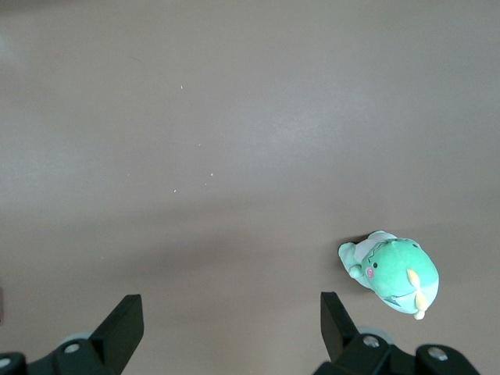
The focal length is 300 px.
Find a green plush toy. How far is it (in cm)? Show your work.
Location: (389, 265)
Endpoints: (361, 242), (434, 299)
Size in the image = √((434 − 361)² + (299 − 242)²) = 93 px
Actual size ≈ 14.8 cm
Depth = focal length × actual size / size in the image = 300 × 14.8 / 93 = 47.7 cm
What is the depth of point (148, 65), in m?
0.576
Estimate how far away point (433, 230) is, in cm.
60.4
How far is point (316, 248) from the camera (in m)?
0.610
